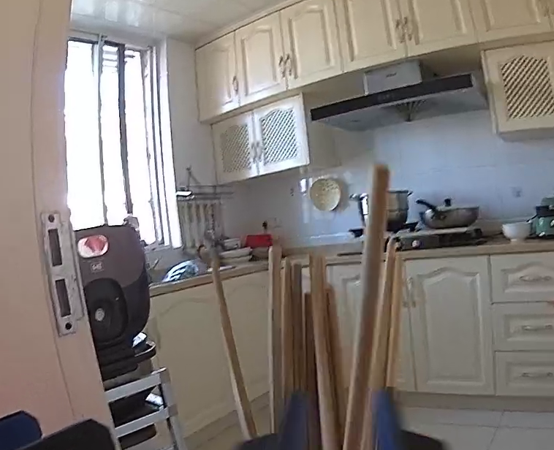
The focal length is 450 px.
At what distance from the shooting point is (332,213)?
292.2cm

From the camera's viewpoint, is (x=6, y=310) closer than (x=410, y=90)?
Yes

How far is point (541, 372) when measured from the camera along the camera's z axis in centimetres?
171.0

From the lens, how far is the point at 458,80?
2.00 meters

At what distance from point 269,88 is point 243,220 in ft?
3.31

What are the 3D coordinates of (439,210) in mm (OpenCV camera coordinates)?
(812, -88, 2177)

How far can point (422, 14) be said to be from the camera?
2.12 metres

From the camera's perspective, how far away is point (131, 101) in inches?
113.16

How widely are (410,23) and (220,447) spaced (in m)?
2.35

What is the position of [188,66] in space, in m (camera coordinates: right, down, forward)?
(-0.651, -1.149, 3.082)

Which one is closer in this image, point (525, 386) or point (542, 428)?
point (542, 428)

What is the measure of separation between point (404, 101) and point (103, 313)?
6.027ft

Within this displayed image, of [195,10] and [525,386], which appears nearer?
[525,386]

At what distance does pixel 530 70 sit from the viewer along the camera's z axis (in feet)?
6.19

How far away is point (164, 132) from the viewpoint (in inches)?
113.93

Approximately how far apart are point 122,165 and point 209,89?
814 millimetres

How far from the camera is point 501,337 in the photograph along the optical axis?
1832 millimetres

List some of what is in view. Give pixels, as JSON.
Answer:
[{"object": "chopsticks", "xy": [338, 364]}]
